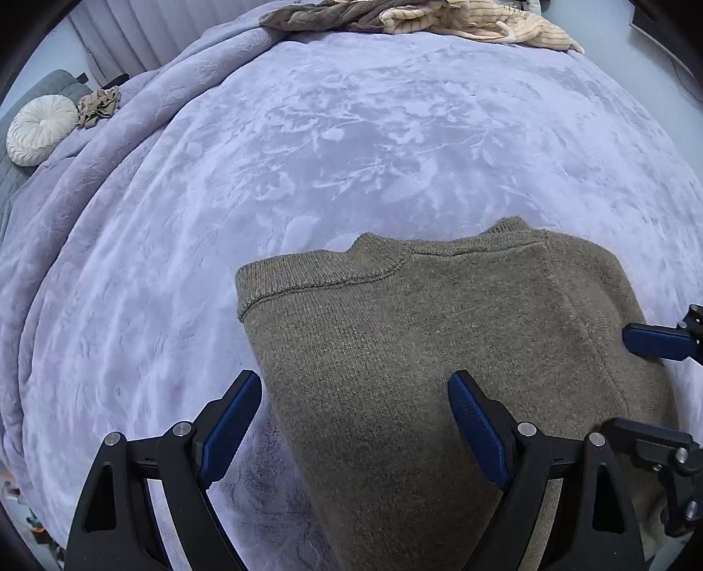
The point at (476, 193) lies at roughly 6.9 in from the camera.
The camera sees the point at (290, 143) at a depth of 8.4 in.
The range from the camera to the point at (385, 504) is 3.2 in.
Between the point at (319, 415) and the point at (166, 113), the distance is 18.6 in.
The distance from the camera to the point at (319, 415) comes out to 3.9 in.
